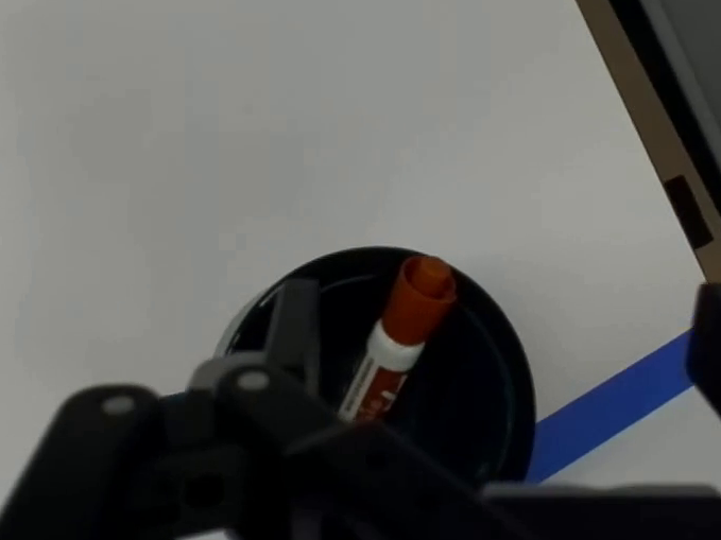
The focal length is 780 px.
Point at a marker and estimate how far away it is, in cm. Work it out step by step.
Position in the image: (423, 297)
Edges: (372, 331), (420, 352)
Span in the image = sqrt((420 - 372)**2 + (352 - 331)**2) = 52 px
Physical span ~ 1.6 cm
Distance = focal length * physical span / span in the image = 780 * 1.6 / 52 = 24.0 cm
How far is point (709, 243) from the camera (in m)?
1.230
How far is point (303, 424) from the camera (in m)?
0.105
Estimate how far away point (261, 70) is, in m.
0.332
